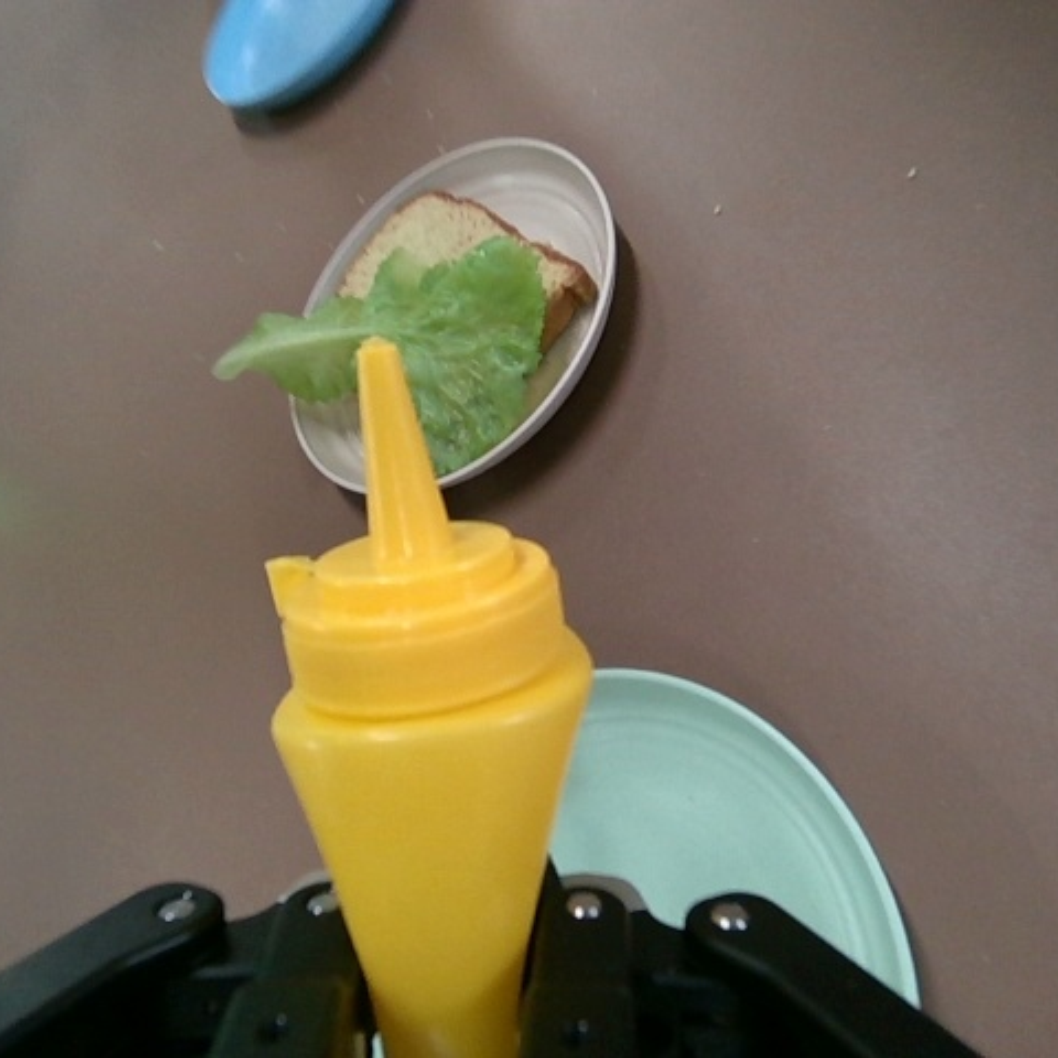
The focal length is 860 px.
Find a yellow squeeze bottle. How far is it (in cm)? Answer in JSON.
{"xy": [426, 721], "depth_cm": 9.5}
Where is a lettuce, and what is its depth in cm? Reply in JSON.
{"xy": [463, 318], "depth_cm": 38.4}
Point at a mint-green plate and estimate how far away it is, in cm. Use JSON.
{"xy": [695, 803], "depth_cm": 29.2}
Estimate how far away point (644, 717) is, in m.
0.304
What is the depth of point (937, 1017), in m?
0.244
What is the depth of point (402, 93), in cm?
54.5
